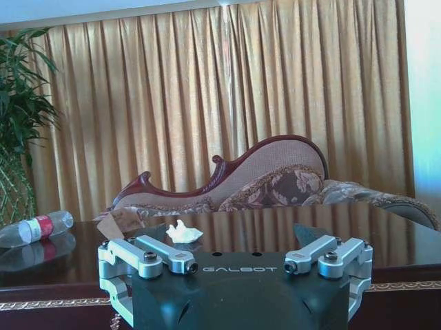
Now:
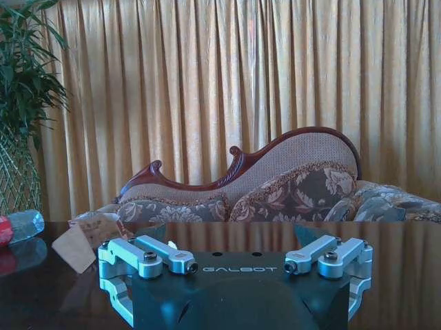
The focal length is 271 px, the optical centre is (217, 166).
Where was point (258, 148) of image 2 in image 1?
[238, 155]
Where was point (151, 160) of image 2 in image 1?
[140, 172]
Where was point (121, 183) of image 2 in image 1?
[111, 194]
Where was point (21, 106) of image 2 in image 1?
[15, 126]
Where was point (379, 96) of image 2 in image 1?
[340, 106]
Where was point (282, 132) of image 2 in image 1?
[258, 140]
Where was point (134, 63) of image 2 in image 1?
[120, 83]
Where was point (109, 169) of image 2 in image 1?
[98, 182]
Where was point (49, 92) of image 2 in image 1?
[40, 112]
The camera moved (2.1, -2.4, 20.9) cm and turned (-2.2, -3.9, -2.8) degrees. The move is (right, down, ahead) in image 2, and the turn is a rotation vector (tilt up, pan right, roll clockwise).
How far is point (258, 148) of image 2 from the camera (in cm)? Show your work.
Match in image 1: (238, 155)
Lens distortion: small
Without the rotation = (238, 155) rotated by (2.2, 3.9, 2.8) degrees = (258, 146)
Disparity in y = 146 - 148 = -2 px, too small to triangulate
Estimated depth ≈ 232.4 cm
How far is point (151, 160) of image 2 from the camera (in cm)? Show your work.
Match in image 1: (140, 172)
Lens distortion: small
Without the rotation = (140, 172) rotated by (2.2, 3.9, 2.8) degrees = (160, 158)
Disparity in x = 160 - 151 = 9 px, too small to triangulate
Estimated depth ≈ 250.0 cm
